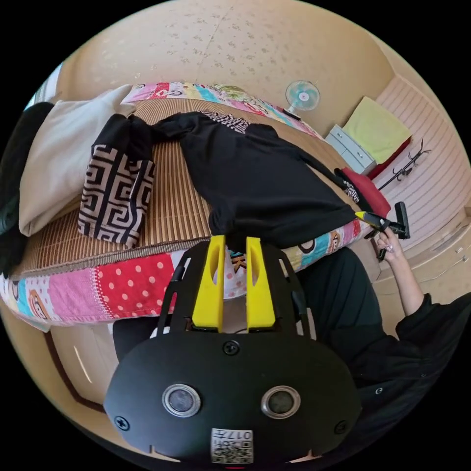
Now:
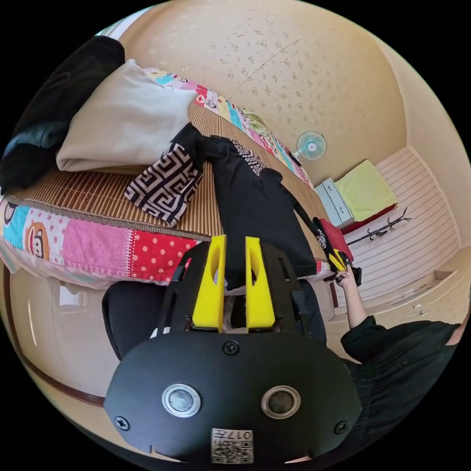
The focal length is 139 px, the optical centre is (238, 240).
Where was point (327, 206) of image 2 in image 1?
[343, 155]
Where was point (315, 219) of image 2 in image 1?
[336, 170]
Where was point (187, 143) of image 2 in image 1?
[110, 137]
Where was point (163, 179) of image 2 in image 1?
[103, 193]
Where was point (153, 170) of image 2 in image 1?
[88, 189]
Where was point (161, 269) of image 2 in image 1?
[139, 303]
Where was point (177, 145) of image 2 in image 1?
[97, 147]
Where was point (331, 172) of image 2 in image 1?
[335, 118]
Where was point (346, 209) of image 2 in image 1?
[364, 153]
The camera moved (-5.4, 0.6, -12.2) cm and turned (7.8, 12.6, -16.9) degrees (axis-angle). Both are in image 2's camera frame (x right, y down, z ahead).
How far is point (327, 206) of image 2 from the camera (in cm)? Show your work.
In image 1: (343, 155)
Lens distortion: too large to triangulate
Depth ≈ 216.4 cm
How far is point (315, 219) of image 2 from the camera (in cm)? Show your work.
In image 1: (336, 170)
Lens distortion: too large to triangulate
Depth ≈ 93.6 cm
